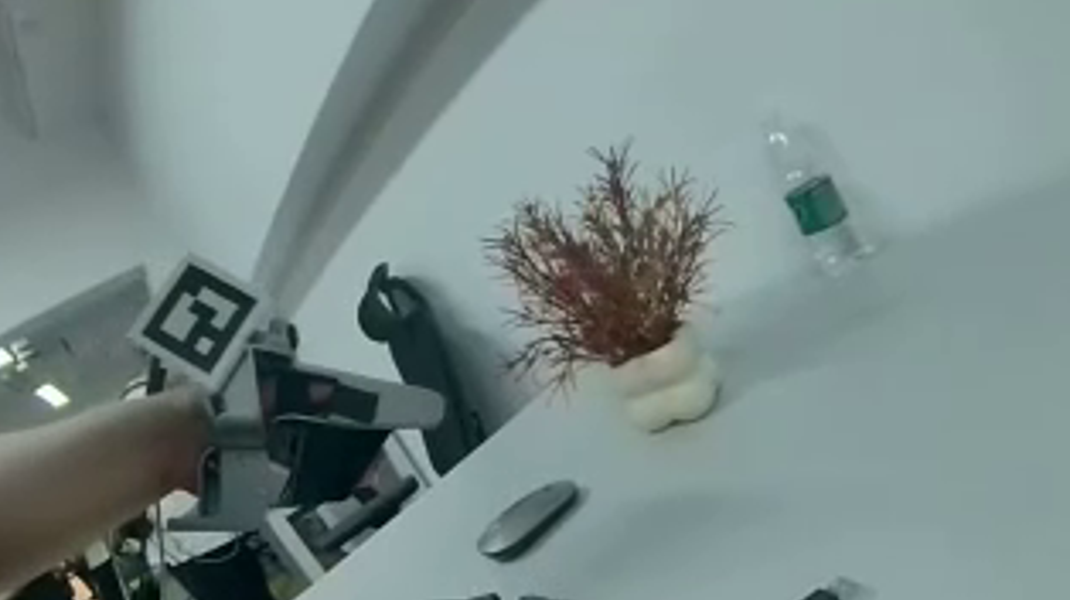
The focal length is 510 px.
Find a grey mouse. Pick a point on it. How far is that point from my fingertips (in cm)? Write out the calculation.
Where the fingertips would meet: at (483, 598), depth ≈ 10.7 cm
Grey mouse: at (526, 516), depth ≈ 45.7 cm
Ahead = object depth - fingertip depth = 45.7 - 10.7 = 35.0 cm
Right of the fingertips ≈ 1.7 cm
Down from the fingertips ≈ 9.3 cm
Distance = sqrt(ahead^2 + right^2 + down^2) = sqrt(35.0^2 + 1.7^2 + 9.3^2) = 36.3 cm
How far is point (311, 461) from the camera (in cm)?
31.4
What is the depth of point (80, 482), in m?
0.238
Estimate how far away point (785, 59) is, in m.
0.551
